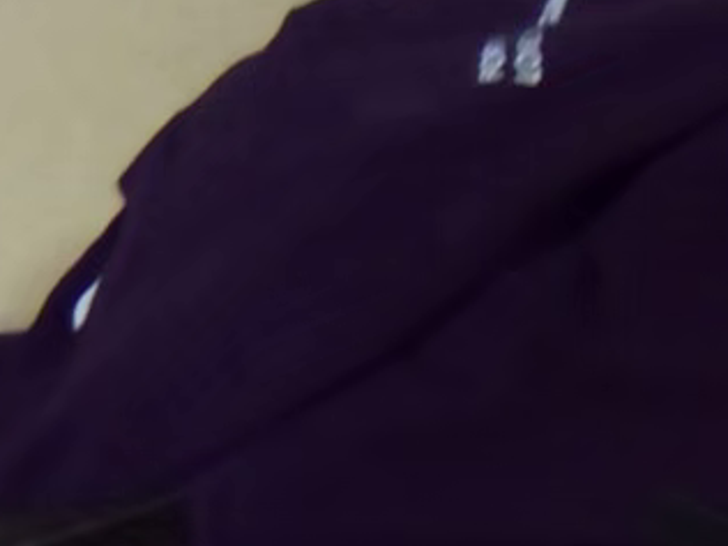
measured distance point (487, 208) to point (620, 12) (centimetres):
9.2
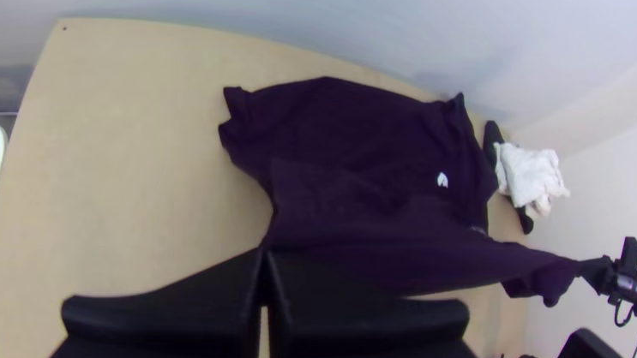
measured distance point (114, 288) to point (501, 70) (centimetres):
92.8
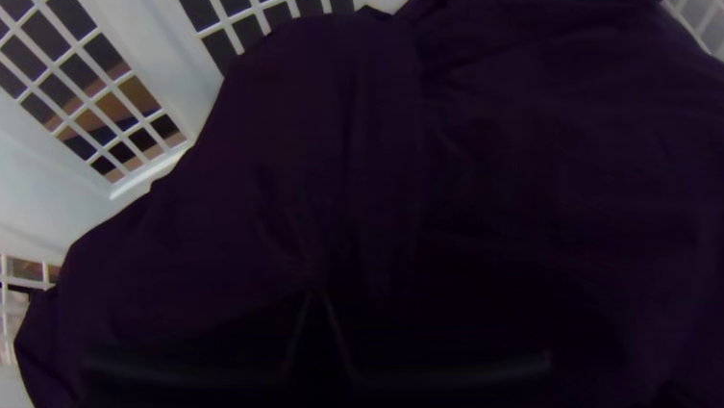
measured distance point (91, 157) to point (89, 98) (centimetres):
5.5
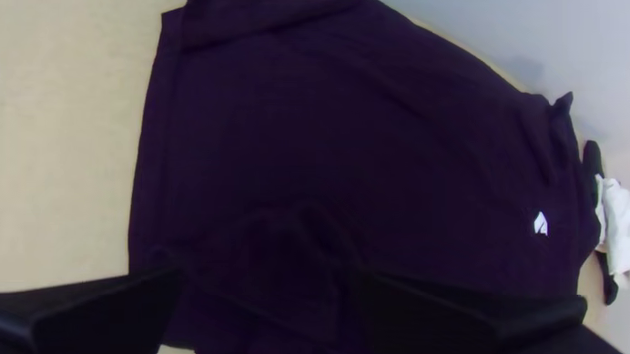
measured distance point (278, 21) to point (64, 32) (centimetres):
18.7
